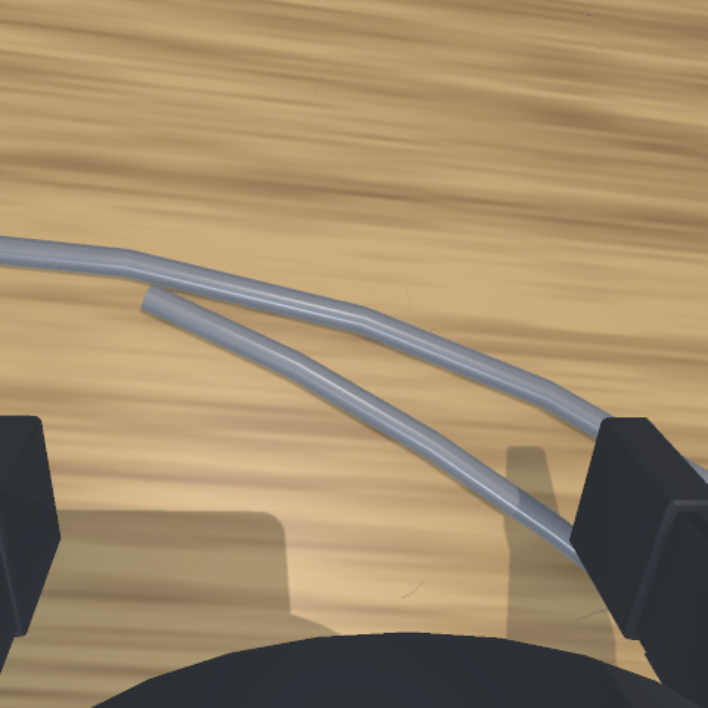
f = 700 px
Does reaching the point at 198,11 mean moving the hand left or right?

Left, judging by the image.

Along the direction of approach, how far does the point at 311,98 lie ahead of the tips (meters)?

0.072 m from the fingertips.

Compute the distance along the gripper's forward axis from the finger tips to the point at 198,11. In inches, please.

Still 3.3 in.

